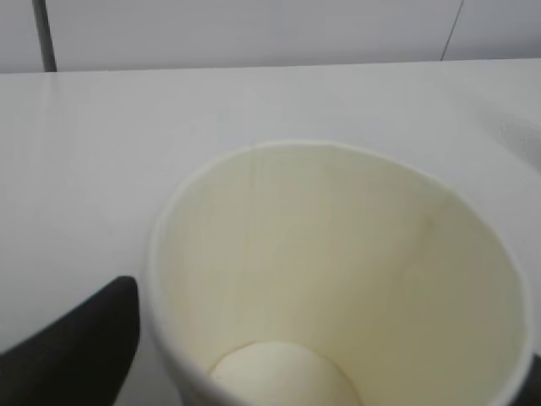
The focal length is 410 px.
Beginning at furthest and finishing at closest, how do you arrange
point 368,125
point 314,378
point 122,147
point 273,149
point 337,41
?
point 337,41 → point 368,125 → point 122,147 → point 314,378 → point 273,149

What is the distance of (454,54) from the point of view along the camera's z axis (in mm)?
472

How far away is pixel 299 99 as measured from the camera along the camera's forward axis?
0.325 m

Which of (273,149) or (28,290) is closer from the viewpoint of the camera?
(273,149)

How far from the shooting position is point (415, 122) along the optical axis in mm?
318

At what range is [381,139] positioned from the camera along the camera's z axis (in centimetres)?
28.9

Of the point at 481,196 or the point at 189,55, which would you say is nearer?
the point at 481,196

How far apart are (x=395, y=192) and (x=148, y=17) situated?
10.97 inches

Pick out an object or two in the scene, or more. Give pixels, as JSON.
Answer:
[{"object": "cup", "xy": [338, 280]}]

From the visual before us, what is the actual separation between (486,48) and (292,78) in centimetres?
27.1

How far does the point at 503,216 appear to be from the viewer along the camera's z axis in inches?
9.14

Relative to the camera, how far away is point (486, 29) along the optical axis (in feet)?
1.533

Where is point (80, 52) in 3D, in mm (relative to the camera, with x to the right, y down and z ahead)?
(-143, -103, 316)

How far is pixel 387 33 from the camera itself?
419 mm

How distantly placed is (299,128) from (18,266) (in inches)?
7.30

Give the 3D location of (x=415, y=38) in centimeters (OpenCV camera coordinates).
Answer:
(15.1, -15.7, 43.7)

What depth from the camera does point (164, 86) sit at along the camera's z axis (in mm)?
313

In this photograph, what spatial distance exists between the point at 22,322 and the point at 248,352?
78mm
